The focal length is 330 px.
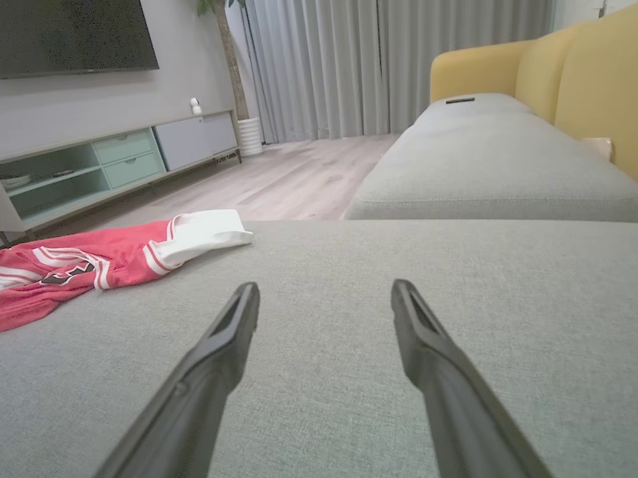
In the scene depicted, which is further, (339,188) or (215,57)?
(215,57)

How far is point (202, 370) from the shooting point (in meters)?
0.072

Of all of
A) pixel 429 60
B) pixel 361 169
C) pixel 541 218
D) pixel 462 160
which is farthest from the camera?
pixel 429 60

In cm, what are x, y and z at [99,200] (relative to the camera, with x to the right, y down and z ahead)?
(-133.3, -23.1, 199.3)

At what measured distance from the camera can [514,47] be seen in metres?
2.390

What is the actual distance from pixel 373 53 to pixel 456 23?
82.1 cm

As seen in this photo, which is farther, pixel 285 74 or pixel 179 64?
pixel 285 74

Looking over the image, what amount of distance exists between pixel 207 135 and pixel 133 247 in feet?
8.835

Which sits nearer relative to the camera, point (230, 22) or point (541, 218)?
point (541, 218)

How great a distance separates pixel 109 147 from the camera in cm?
209.4

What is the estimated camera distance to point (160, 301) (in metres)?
0.345

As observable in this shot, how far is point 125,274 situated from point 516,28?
12.735ft

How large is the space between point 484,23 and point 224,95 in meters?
2.645

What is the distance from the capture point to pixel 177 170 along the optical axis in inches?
101.19

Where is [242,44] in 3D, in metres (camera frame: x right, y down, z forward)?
(-0.872, -2.212, 3.866)

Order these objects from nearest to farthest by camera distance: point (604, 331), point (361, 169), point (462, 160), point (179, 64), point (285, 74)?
point (604, 331) → point (462, 160) → point (361, 169) → point (179, 64) → point (285, 74)

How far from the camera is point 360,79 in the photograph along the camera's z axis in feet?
12.207

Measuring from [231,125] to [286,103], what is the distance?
1.170 m

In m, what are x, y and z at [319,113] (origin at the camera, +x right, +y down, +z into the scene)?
(0.003, -1.493, 4.020)

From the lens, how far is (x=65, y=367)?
0.920 ft

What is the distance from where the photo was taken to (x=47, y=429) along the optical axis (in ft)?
0.745

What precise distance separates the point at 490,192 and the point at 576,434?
0.531 metres

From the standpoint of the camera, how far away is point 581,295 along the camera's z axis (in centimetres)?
25.1
